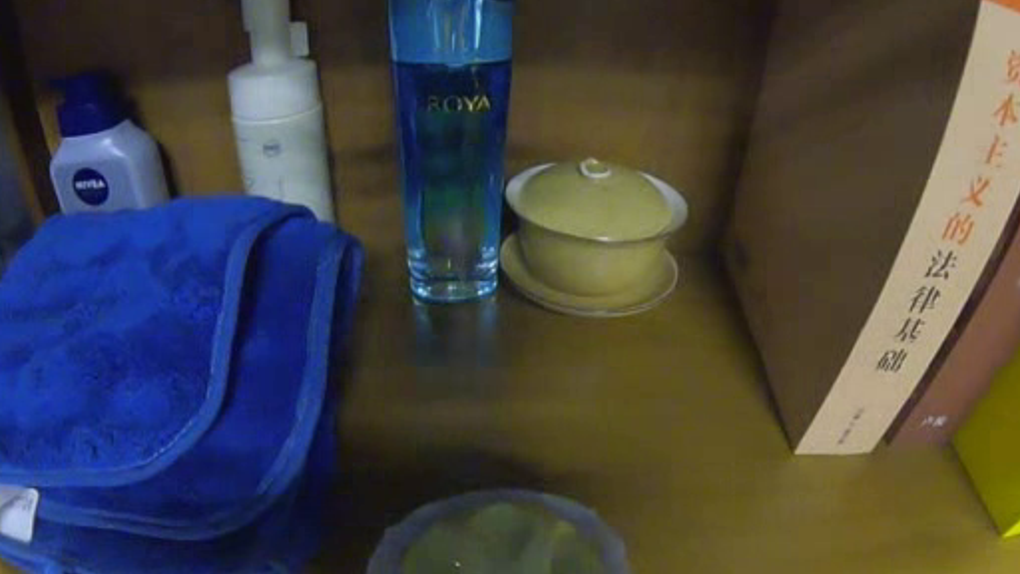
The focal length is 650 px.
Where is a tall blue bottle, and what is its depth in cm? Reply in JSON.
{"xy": [453, 136], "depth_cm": 27.7}
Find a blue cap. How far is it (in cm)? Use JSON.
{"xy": [90, 102], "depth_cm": 27.9}
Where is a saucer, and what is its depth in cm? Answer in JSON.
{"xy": [590, 305], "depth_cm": 32.0}
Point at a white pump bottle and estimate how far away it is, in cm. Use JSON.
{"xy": [277, 110], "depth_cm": 28.7}
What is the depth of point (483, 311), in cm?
34.0
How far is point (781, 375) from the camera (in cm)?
28.6
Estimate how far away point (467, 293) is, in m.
0.346
